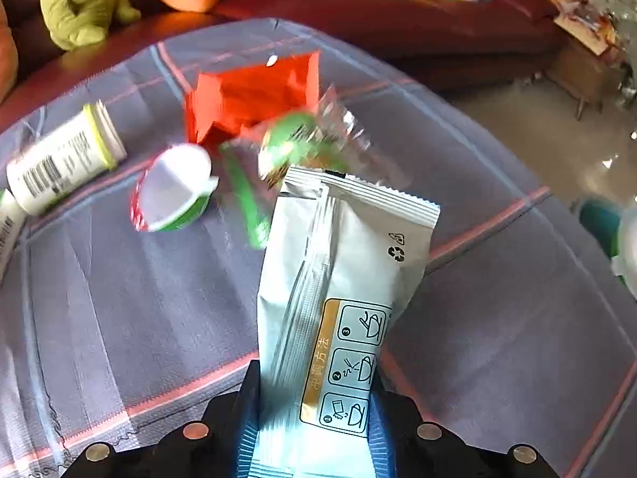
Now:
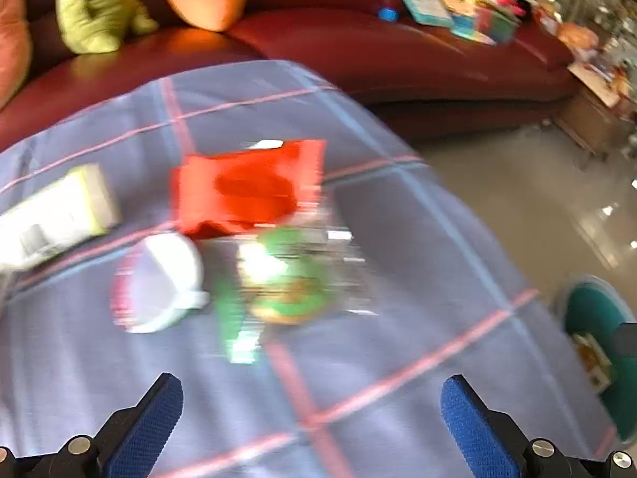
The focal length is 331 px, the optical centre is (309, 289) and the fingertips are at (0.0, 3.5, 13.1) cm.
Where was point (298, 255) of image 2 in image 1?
[315, 135]
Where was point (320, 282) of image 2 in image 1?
[340, 160]
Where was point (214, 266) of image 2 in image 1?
[229, 167]
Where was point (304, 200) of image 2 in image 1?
[309, 99]
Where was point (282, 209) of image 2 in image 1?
[289, 108]
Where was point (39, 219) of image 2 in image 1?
[50, 153]
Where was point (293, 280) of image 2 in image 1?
[314, 154]
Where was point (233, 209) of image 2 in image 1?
[241, 110]
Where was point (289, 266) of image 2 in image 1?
[307, 143]
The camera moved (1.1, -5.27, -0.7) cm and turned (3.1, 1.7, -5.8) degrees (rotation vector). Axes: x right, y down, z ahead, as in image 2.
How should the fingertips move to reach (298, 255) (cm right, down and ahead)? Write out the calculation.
Same point in image 1: (315, 135)
Lens distortion: too large to triangulate
Estimated depth ≈ 16.8 cm
Right of the camera = (x − centre x) × depth / focal length = (298 − 309) × 16.8 / 331 = -0.6 cm
Down from the camera = (y − centre y) × depth / focal length = (255 − 289) × 16.8 / 331 = -1.7 cm
Offset = (right, down, depth) − fingertips = (-0.6, -1.7, 16.8) − (0.0, 3.5, 13.1) = (-0.6, -5.2, 3.7) cm
If I closed now, would that point be between the fingertips? no
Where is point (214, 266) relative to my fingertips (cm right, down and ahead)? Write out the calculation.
Same point in image 1: (229, 167)
Lens distortion: too large to triangulate
Estimated depth ≈ 20.5 cm
Right of the camera ≈ -6.1 cm
Down from the camera ≈ -1.5 cm
Offset = (right, down, depth) − fingertips = (-6.1, -1.5, 20.5) − (0.0, 3.5, 13.1) = (-6.1, -5.0, 7.4) cm
If I closed now, would that point be between the fingertips? no
